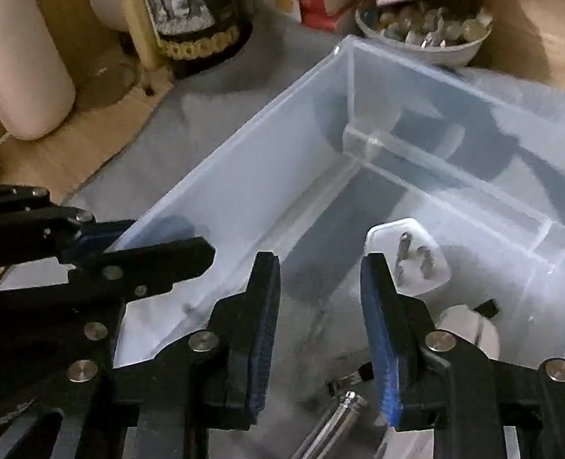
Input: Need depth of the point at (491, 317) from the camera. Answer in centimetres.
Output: 18
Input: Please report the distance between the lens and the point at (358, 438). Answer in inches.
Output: 6
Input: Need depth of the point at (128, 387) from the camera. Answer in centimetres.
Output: 8
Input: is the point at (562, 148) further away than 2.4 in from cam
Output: Yes
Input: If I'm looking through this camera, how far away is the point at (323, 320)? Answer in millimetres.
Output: 195
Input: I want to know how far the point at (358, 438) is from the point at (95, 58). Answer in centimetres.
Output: 43
